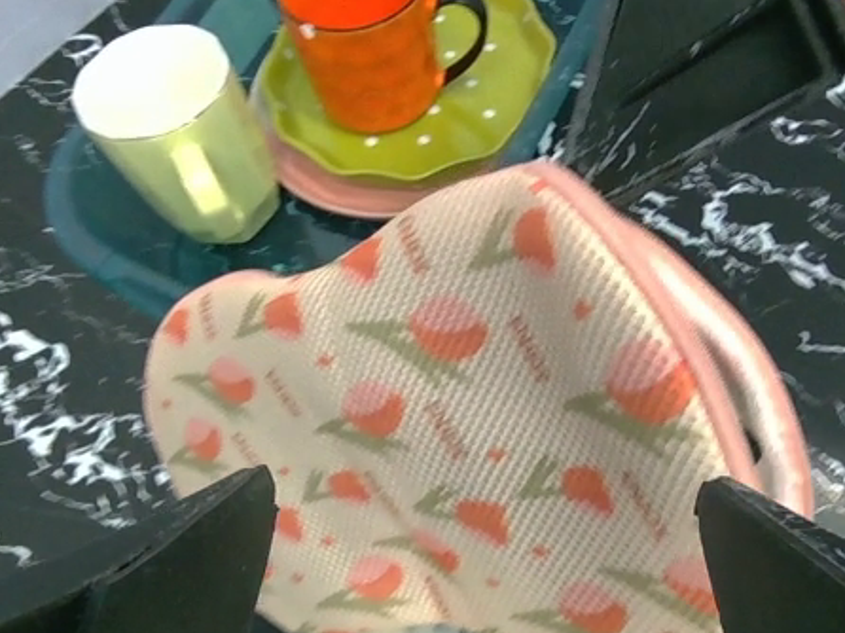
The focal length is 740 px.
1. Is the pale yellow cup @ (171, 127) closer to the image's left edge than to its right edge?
yes
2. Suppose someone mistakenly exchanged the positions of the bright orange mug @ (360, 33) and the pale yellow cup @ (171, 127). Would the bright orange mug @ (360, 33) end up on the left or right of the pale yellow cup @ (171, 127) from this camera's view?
left
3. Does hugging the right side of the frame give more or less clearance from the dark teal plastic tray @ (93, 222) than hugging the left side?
more
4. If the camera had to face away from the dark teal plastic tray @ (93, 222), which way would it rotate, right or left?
right
